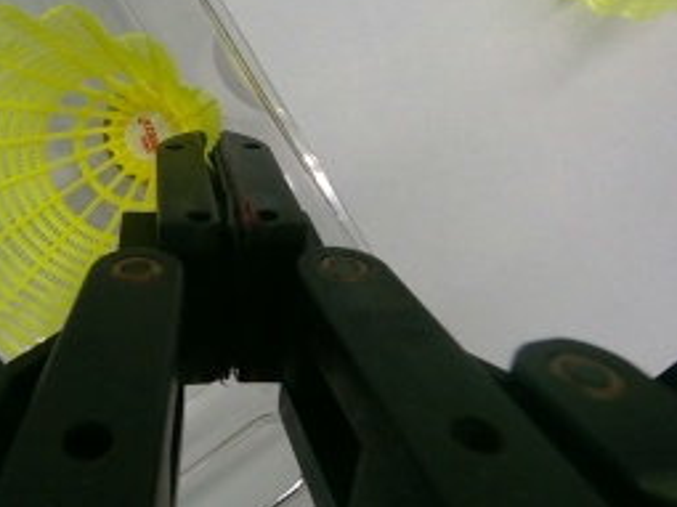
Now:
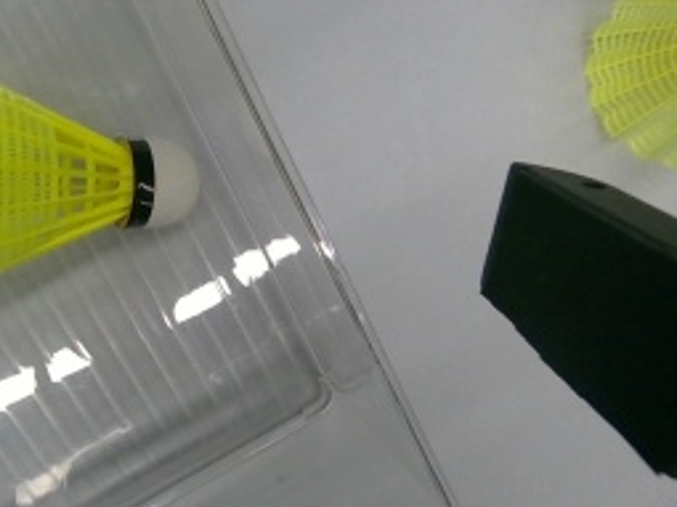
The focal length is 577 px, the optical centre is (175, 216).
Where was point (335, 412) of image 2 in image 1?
hidden
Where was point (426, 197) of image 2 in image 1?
[382, 80]
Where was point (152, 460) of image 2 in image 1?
hidden
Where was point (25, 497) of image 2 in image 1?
hidden
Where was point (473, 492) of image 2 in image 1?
hidden
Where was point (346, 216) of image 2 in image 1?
[302, 107]
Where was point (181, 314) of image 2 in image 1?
hidden
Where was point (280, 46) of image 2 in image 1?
out of view
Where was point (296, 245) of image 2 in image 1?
hidden
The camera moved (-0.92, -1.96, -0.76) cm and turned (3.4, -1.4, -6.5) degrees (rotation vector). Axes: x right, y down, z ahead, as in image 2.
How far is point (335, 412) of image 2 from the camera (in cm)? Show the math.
In image 1: hidden, so can't triangulate
Estimated depth ≈ 21.1 cm
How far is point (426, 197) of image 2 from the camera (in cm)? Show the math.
In image 1: (382, 80)
Lens distortion: small
Corrected for the turn = (382, 80) rotated by (-3.4, 1.4, 6.5) degrees = (408, 139)
Parallax in y = 139 - 197 = -58 px
Pixels from centre = 139 - 216 = -77 px
Depth = (focal length · move down - pixels from centre · move ahead) / parallax = (577 · (-1.96) - (-77) · (-0.76)) / (-58) = (-1130.92 - 58.52) / (-58) = -1189.44 / (-58) = 20.5 cm
